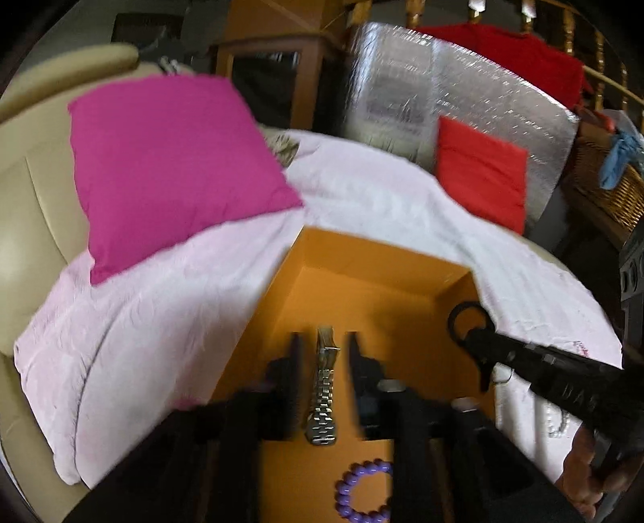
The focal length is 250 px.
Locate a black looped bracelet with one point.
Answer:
(462,317)

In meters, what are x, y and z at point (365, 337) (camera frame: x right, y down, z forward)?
(0.044, 0.061, 0.237)

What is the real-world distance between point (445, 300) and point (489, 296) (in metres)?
0.111

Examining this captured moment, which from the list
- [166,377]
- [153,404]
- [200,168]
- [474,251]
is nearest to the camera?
[153,404]

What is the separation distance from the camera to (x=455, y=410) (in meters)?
0.063

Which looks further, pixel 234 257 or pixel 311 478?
pixel 234 257

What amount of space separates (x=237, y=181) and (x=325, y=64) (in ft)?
2.322

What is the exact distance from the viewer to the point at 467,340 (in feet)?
0.470

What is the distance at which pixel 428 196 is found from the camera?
51.4 cm

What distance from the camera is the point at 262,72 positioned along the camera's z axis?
2.096 ft

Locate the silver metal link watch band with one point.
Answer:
(323, 386)

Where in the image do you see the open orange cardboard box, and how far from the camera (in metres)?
[402,257], 0.259 metres

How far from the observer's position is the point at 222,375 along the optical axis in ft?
0.453

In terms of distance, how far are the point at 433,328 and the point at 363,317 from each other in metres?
0.084

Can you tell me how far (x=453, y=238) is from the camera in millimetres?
434

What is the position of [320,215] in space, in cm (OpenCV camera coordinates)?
(-0.1, -11.0, 43.7)

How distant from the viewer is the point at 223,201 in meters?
0.342

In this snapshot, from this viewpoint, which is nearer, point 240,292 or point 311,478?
point 311,478

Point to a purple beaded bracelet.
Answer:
(364, 493)

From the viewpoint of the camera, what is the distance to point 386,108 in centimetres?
79.1

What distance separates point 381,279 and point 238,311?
167mm
